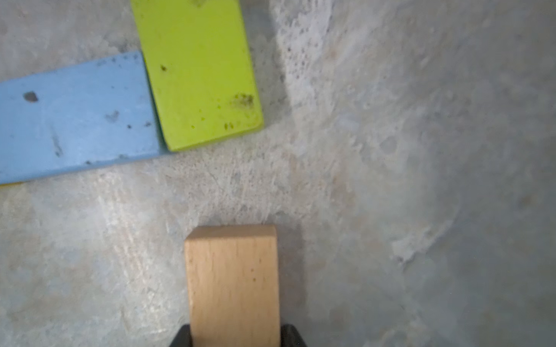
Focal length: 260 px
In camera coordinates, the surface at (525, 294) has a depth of 10.2 cm.
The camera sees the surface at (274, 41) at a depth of 8.8 cm.
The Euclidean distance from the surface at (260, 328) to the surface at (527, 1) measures 12.5 cm.
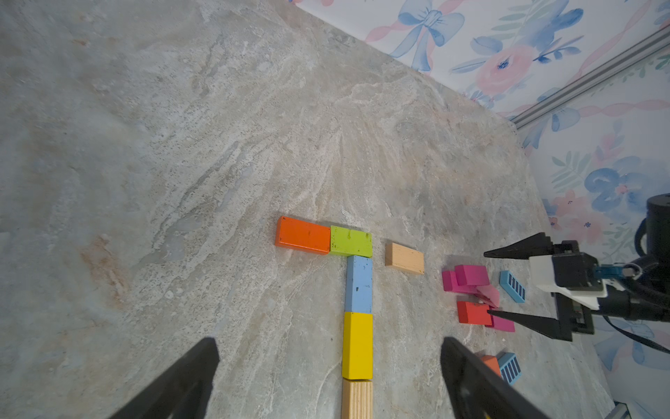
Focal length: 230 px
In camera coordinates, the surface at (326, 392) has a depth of 23.5 cm.
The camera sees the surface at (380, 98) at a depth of 42.5 cm.
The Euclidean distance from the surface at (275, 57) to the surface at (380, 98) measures 19.3 cm.
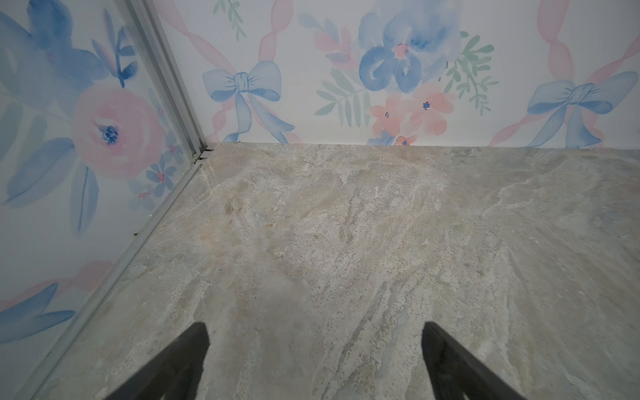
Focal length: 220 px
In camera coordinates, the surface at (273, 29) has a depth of 35.3 cm.
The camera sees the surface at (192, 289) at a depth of 24.6 cm.
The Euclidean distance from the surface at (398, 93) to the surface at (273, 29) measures 23.0 cm.
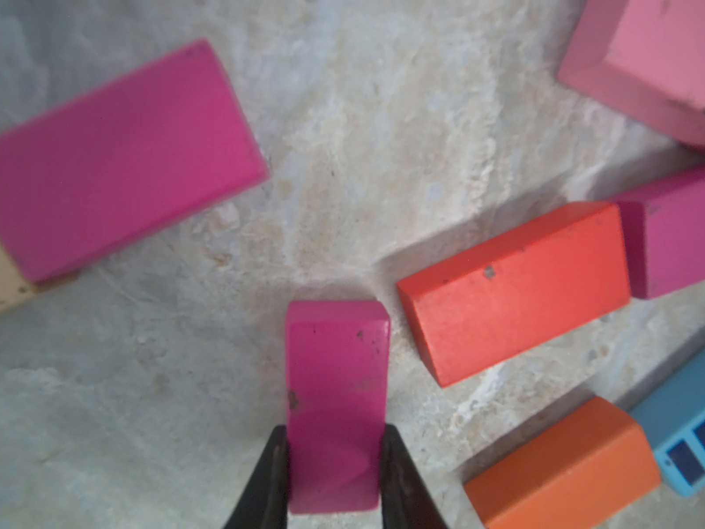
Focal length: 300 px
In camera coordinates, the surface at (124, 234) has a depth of 6.6 cm.
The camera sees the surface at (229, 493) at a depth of 10.1 cm.
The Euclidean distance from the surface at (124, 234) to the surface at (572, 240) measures 11.4 cm.
